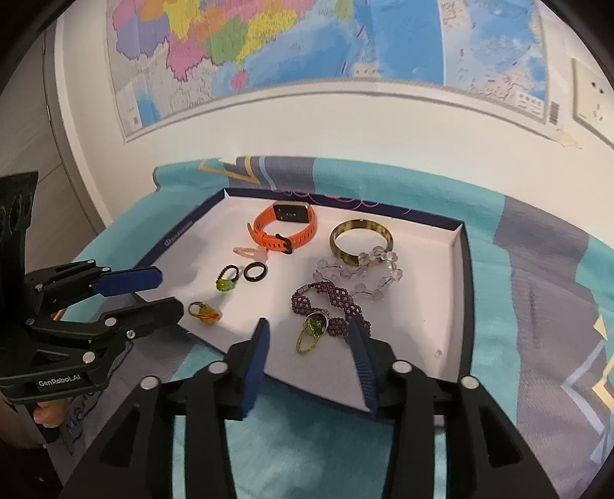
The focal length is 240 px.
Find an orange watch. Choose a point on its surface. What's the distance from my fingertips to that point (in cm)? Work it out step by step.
Where the fingertips would meet: at (310, 330), depth ≈ 12.9 cm
Orange watch: at (282, 210), depth ≈ 25.5 cm
Forward = object depth − fingertip depth = 25.5 − 12.9 = 12.6 cm
Right of the fingertips ≈ -3.0 cm
Down from the fingertips ≈ -9.7 cm
Straight-line distance = √(forward² + right² + down²) = √(12.6² + (-3.0)² + (-9.7)²) = 16.2 cm
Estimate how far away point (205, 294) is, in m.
0.203
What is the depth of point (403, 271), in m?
0.196
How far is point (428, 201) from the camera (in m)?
0.251
